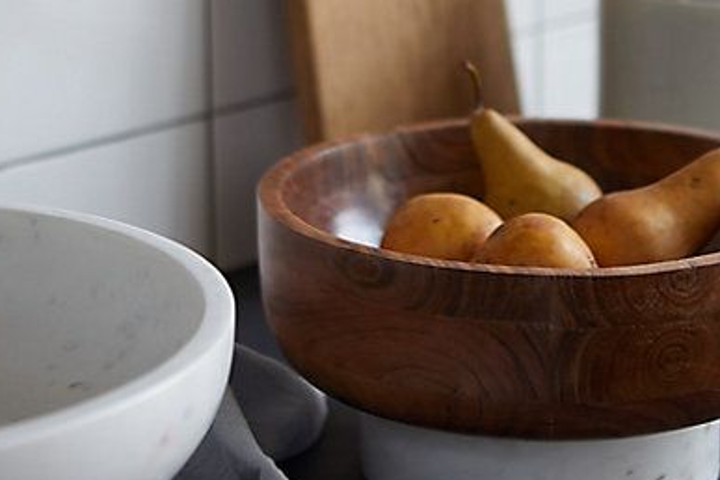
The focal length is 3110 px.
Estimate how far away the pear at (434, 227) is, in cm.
164.7
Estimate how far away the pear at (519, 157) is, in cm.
172.3
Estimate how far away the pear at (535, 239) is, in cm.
159.3
